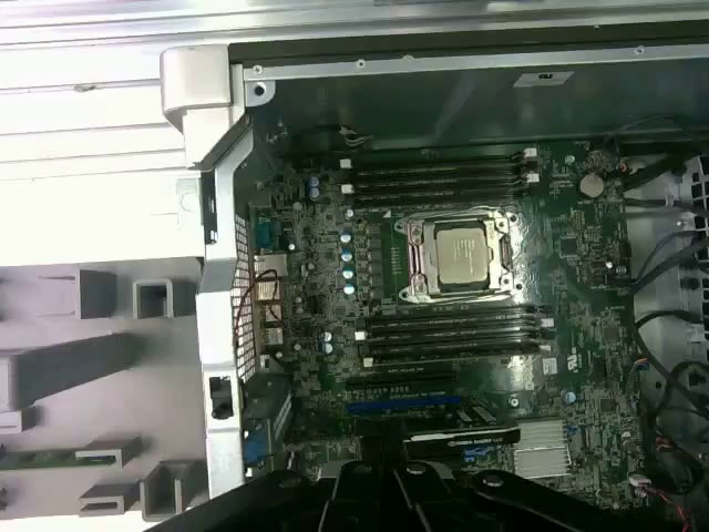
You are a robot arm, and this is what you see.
To line the square silver processor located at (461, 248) up horizontally with the taller grey block located at (33, 374) in the image, which way should it slide, right or left?
1: left 2: right

1

If paper is unrolled rightward across the image from beyond both, which of the square silver processor or the taller grey block located at (33, 374) vanishes under it second?
1: the taller grey block 2: the square silver processor

2

Taking the top-left corner as the origin, which would have the minimum y pixel coordinate, the taller grey block located at (33, 374) or the square silver processor?
1: the square silver processor 2: the taller grey block

1

If y grows downward from the top of the photo, does the square silver processor have a bigger y than the taller grey block located at (33, 374)?
1: no 2: yes

1

